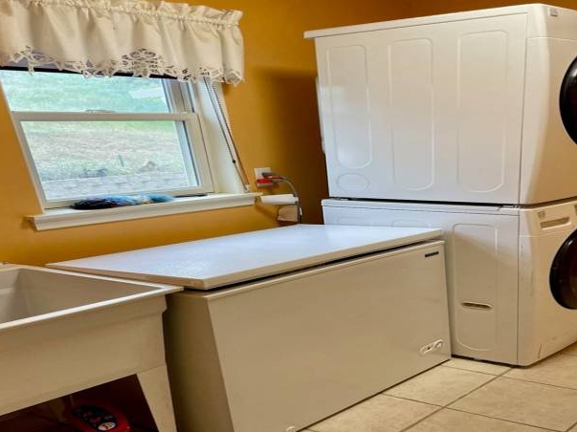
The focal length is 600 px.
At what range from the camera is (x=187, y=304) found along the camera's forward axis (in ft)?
6.18

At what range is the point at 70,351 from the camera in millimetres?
1684

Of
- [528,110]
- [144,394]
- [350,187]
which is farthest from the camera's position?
[350,187]

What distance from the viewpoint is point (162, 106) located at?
3.06 m

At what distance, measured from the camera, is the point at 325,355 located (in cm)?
213

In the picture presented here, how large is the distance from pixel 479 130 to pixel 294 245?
2.95 feet

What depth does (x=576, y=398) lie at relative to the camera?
2101mm

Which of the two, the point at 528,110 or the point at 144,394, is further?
the point at 528,110

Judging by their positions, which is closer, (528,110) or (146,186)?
(528,110)

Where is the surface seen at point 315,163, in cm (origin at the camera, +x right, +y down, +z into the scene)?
(16, -31, 350)

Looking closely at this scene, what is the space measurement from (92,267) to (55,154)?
0.74m

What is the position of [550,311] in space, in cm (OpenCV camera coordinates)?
(110, 40, 244)

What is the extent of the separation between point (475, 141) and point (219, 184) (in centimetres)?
138

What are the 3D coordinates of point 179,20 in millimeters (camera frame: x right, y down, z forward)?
(-493, -888, 2755)

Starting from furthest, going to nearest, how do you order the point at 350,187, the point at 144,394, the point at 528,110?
the point at 350,187 > the point at 528,110 > the point at 144,394

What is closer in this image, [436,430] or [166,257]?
[436,430]

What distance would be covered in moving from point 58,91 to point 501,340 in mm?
2210

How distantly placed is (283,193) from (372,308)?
3.92 feet

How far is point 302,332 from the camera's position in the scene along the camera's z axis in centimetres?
206

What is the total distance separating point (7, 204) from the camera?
237cm

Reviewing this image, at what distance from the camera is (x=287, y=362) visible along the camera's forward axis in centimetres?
201

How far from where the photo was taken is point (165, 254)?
2402mm

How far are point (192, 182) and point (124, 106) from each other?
508 mm
